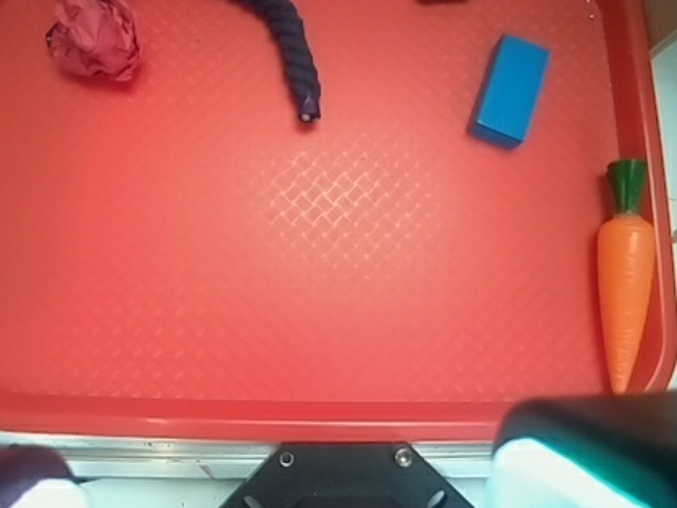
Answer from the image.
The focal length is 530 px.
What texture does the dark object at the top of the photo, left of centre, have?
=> Twisted, like rope
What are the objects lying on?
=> They are lying on a red tray with a textured surface.
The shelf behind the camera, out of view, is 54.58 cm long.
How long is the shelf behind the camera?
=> The shelf behind the camera is 54.58 cm long.
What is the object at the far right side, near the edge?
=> It is an orange carrot with a green top, which looks like a toy.
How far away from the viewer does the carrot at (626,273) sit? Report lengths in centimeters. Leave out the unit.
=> 30.6
